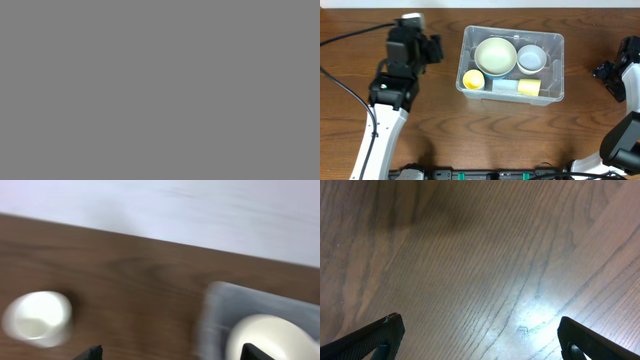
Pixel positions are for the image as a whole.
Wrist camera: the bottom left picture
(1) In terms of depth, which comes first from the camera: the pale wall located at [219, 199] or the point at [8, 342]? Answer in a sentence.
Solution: Depth-wise, of the pale wall located at [219, 199] and the point at [8, 342], the nearer is the point at [8, 342].
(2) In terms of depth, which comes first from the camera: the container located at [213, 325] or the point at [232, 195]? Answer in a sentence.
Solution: Depth-wise, of the container located at [213, 325] and the point at [232, 195], the nearer is the container located at [213, 325].
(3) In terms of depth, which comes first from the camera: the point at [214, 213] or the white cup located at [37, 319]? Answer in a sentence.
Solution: Depth-wise, of the point at [214, 213] and the white cup located at [37, 319], the nearer is the white cup located at [37, 319].
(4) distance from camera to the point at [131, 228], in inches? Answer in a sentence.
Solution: In camera coordinates, the point at [131, 228] has a depth of 21.4 in.
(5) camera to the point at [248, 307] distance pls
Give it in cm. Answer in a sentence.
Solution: From the lens, the point at [248, 307] is about 38.2 cm away.
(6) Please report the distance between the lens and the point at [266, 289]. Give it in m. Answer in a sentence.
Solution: The point at [266, 289] lies at roughly 0.534 m from the camera.
